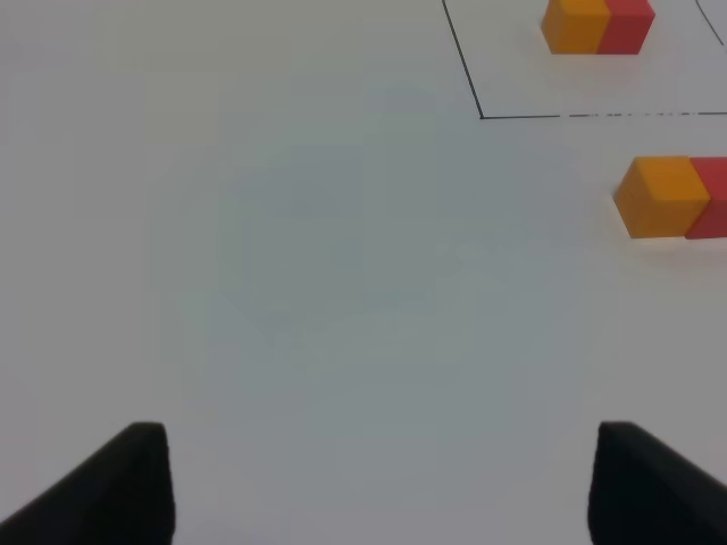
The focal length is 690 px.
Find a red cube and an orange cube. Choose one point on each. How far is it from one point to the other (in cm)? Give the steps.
Red cube: pixel (716, 196), depth ≈ 36.8 cm
Orange cube: pixel (661, 196), depth ≈ 37.0 cm
Difference in the image plane ≈ 2.8 cm
Depth difference = 37.0 − 36.8 = 0.2 cm
Straight-line distance = √(difference in the image plane² + depth difference²) = √(2.8² + 0.2²) = 2.8 cm
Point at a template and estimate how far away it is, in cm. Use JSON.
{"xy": [598, 24], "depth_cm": 48.8}
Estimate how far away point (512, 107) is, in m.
0.46
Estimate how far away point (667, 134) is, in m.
0.45
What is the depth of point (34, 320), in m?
0.33
